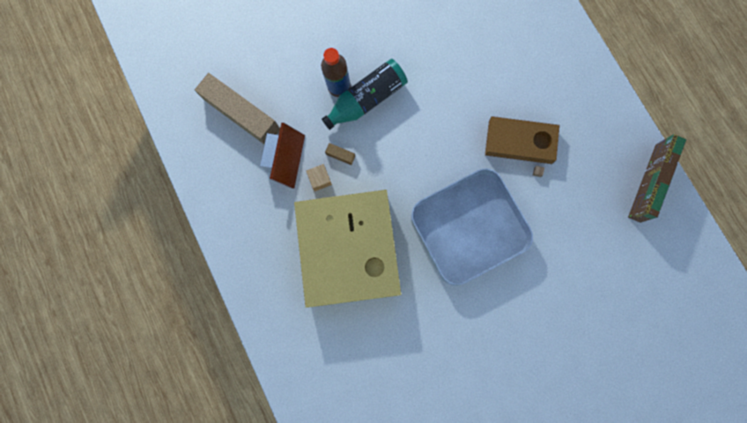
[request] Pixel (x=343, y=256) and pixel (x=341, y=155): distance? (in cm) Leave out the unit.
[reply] 22
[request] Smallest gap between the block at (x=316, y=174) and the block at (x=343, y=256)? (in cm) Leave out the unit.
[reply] 3
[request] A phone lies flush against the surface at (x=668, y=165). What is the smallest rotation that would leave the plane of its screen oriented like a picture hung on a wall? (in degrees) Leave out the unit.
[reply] 89
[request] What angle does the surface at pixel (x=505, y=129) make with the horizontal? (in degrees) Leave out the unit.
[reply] 0
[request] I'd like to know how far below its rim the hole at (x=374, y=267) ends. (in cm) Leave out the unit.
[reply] 3
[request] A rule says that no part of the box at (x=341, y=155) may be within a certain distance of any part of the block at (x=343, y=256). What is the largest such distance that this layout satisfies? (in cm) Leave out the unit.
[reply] 8
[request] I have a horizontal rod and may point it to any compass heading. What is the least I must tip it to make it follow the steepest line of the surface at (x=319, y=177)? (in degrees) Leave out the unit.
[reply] 0
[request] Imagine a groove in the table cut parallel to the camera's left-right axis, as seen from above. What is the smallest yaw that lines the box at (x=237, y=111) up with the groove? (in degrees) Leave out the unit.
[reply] 37
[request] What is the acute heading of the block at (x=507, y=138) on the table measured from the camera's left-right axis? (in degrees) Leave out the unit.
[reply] 8
